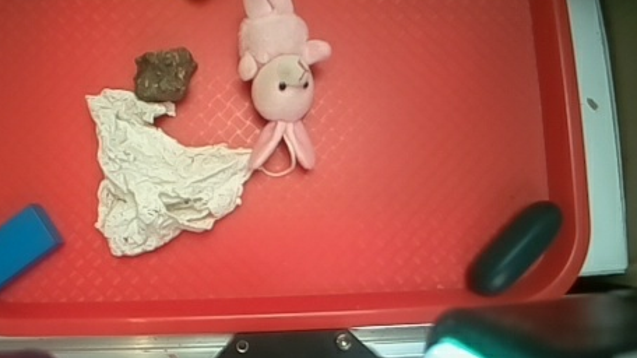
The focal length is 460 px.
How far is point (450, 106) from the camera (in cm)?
30.2
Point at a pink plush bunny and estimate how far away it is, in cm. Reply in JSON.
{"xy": [281, 69], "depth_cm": 26.3}
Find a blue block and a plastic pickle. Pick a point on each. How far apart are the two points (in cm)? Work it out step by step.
Blue block: pixel (9, 252), depth ≈ 28.3 cm
Plastic pickle: pixel (514, 248), depth ≈ 28.0 cm
Gap across the image ≈ 31.4 cm
Depth gap = 28.3 − 28.0 = 0.3 cm
Distance = √(gap across the image² + depth gap²) = √(31.4² + 0.3²) = 31.4 cm
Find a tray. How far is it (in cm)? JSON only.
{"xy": [254, 318], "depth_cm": 27.7}
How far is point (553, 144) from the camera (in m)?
0.30
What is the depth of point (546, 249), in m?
0.29
